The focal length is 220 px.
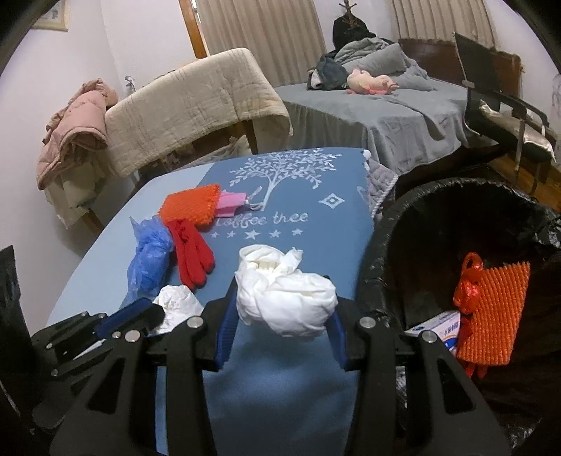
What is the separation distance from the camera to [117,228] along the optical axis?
1.291ft

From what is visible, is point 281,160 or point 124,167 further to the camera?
point 124,167

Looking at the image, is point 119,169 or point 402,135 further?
point 402,135

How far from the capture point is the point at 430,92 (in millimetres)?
961

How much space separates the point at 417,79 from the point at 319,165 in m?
1.472

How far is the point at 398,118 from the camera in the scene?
0.679 meters

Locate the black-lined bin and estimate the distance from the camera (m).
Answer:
(382, 246), 0.183 m

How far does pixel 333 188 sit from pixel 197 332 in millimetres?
265

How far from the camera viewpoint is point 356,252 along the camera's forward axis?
211 mm

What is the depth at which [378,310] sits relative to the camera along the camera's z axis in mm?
137

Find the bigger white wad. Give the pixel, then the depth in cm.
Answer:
(284, 298), 8.2 cm

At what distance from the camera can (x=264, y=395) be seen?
13.0cm

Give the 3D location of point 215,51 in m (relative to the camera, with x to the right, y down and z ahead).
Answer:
(-0.756, -2.055, 1.757)

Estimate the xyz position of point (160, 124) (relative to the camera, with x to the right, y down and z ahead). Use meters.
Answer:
(-0.416, -0.363, 0.590)

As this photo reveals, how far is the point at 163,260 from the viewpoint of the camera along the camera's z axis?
0.225 metres

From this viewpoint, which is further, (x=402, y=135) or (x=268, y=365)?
(x=402, y=135)

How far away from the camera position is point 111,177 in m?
0.626

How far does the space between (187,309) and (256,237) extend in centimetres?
12.5

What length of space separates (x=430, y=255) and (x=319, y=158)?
0.247 meters
